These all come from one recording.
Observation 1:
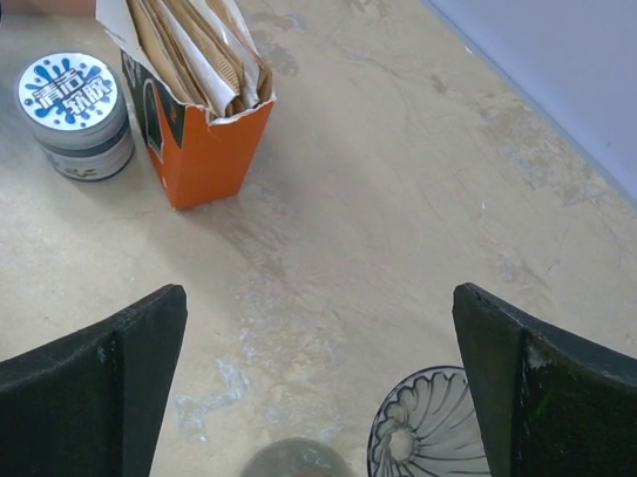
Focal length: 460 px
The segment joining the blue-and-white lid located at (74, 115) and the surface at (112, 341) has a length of 9.8 inches.
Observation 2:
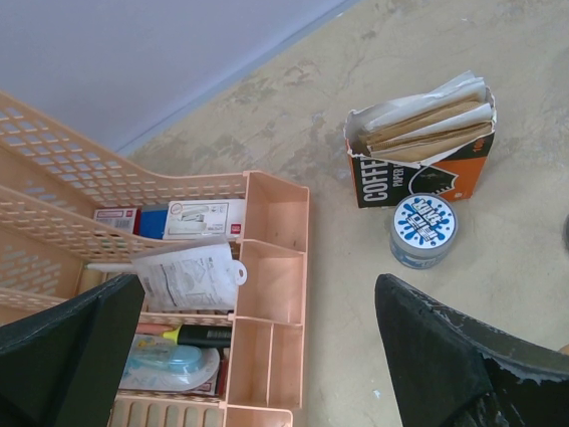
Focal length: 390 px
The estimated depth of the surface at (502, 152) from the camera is 19.0 inches.
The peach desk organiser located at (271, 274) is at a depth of 18.0 inches.
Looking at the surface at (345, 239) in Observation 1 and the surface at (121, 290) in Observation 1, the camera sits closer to the surface at (121, 290) in Observation 1.
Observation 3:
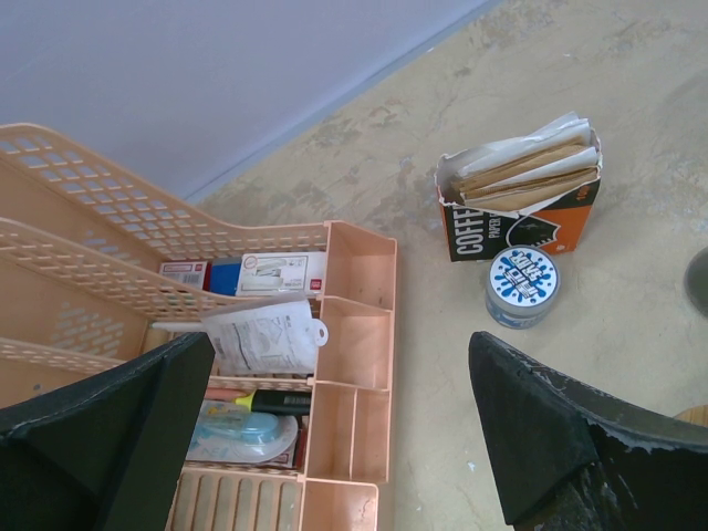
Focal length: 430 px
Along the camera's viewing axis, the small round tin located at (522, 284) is 15.6 inches out.
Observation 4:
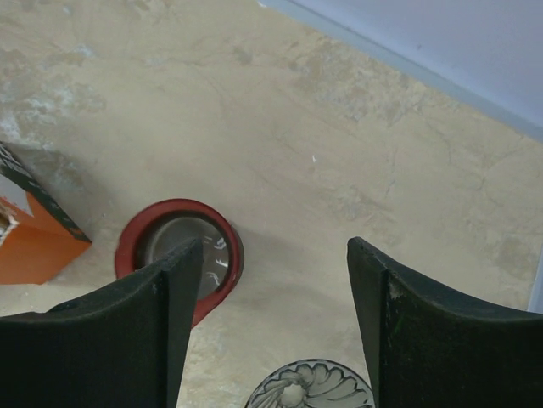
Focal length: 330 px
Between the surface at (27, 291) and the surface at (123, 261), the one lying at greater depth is the surface at (27, 291).
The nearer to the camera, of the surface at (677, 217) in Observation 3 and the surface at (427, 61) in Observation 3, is the surface at (677, 217) in Observation 3.
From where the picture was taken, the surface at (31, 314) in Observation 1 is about 12.4 inches away.
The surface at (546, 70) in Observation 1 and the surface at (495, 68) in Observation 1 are 2.1 inches apart.
